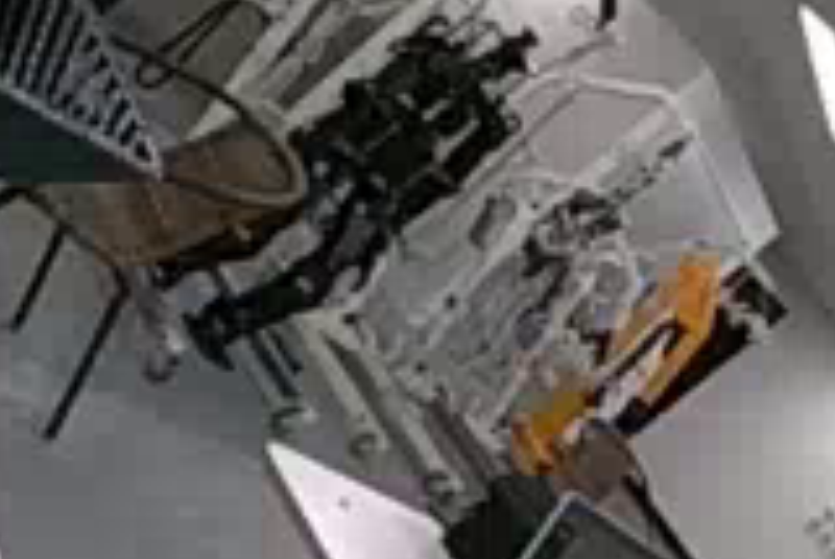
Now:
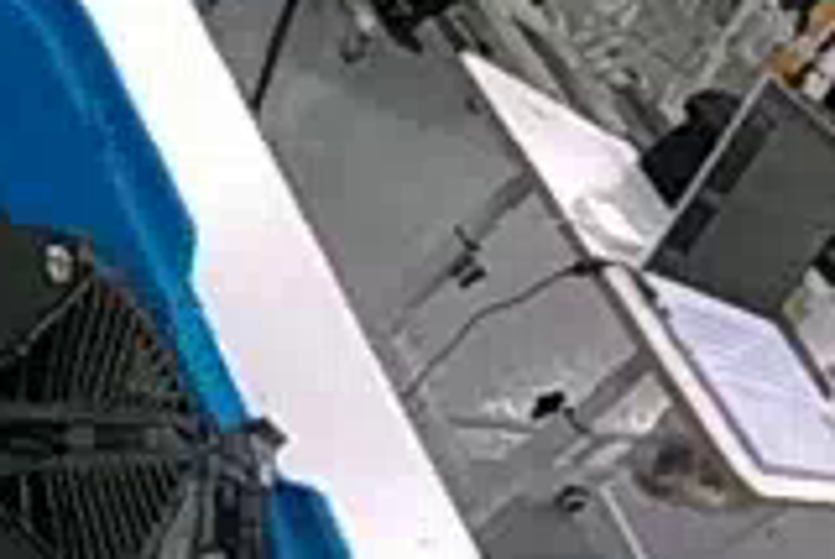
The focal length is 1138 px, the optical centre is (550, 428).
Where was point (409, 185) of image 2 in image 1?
[207, 509]
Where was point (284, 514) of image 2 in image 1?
out of view
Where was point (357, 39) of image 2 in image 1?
[166, 360]
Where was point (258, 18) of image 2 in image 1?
[67, 343]
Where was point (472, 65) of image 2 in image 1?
[275, 447]
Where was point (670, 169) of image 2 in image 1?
[475, 549]
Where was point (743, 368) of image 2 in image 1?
out of view
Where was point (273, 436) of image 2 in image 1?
out of view
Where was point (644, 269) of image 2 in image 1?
out of view
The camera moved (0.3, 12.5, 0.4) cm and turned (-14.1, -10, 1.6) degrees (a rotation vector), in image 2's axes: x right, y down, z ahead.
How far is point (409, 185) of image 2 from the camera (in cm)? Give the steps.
Same point in image 1: (207, 509)
Lens distortion: small
Corrected for the turn = (207, 509) rotated by (14.1, 10, -1.6) degrees = (411, 235)
Parallax in y = 235 − 185 = 50 px
Pixels from centre = 235 − 428 = -193 px
Depth = (focal length × move down − pixels from centre × move ahead) ÷ parallax = (1138 × 12.5 − (-193) × 0.4) ÷ 50 = (14225 − (-77.2)) ÷ 50 = 14302.2 ÷ 50 = 286.0 cm
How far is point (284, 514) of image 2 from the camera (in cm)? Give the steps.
Same point in image 1: out of view, so can't triangulate
Depth by eye ≈ 29.0 cm
